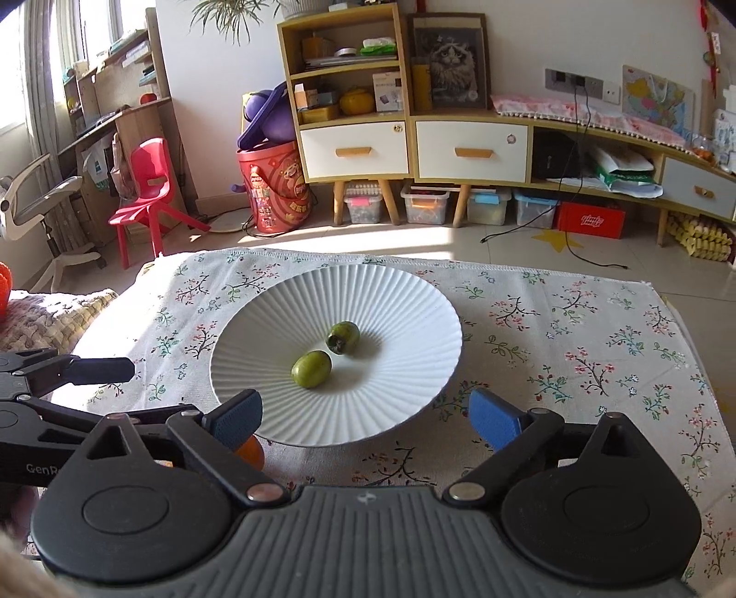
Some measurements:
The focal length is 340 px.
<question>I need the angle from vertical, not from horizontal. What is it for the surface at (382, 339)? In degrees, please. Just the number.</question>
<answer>64</answer>
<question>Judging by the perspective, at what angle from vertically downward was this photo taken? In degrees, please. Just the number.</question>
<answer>53</answer>
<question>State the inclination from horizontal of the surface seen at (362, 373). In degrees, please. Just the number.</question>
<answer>12</answer>
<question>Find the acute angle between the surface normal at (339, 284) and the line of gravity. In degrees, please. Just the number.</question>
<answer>28</answer>
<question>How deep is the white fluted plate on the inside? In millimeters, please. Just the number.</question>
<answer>36</answer>
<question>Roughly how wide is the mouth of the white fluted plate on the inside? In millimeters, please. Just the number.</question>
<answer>187</answer>
